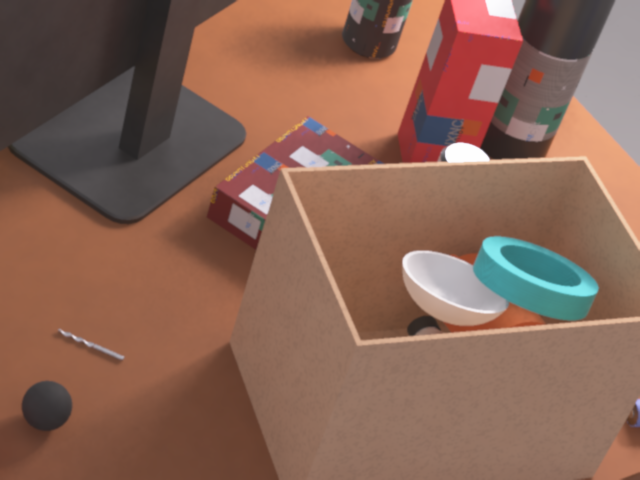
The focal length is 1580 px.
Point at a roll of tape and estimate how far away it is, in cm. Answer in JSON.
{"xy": [530, 288], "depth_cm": 132.3}
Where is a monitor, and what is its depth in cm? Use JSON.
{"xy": [100, 128], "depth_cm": 163.4}
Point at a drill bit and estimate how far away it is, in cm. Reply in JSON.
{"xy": [93, 346], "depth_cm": 142.7}
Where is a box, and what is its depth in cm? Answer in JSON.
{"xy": [460, 78], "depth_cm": 162.4}
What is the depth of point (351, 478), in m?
1.333
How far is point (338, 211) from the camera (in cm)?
138.4
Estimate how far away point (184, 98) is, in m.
1.702
